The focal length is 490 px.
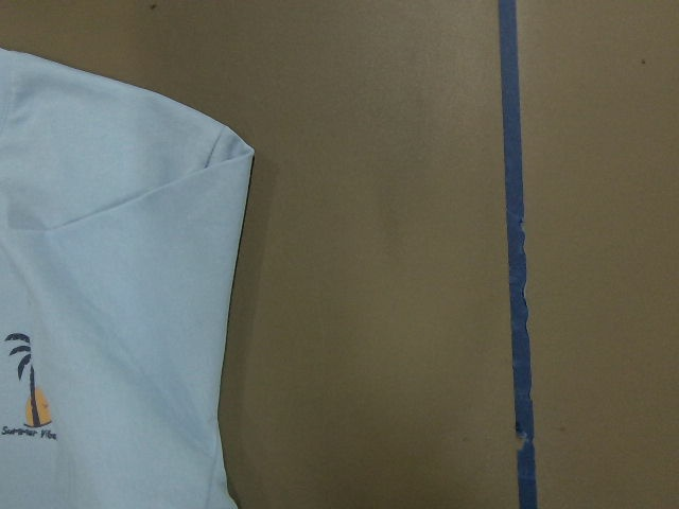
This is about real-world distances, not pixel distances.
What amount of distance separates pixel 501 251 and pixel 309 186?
11.9cm

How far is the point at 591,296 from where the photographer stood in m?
0.280

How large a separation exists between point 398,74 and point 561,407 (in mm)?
216

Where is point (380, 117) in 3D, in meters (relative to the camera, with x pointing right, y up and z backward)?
(0.024, 0.081, -0.293)

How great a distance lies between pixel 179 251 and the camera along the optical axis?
0.298 metres

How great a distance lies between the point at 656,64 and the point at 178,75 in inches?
11.13

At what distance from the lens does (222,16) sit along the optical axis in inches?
11.92

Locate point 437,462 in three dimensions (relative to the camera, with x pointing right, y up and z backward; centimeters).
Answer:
(5.6, -12.2, -28.5)

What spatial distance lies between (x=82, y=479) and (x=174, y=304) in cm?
11.3

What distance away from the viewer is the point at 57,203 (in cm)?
30.8

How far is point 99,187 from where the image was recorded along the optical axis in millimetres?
307

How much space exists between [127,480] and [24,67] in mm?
262

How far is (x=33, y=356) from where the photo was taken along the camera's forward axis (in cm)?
30.2

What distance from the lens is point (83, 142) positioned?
30.7cm

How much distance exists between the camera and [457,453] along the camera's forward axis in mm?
284

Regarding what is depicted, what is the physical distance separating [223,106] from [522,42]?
0.597 feet

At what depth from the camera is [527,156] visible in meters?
0.285

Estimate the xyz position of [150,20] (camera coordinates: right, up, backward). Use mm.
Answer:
(-119, 146, -307)
